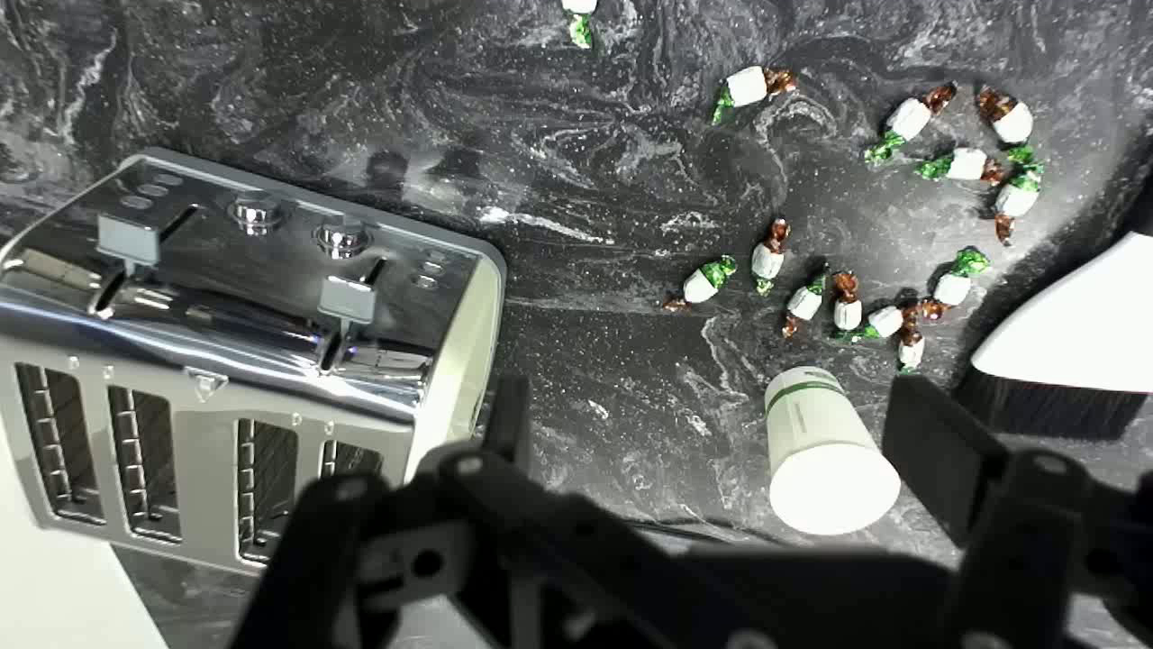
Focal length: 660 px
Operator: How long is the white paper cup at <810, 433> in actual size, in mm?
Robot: 125
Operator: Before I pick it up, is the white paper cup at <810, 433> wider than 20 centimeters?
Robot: no
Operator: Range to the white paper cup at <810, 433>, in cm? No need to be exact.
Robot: 47
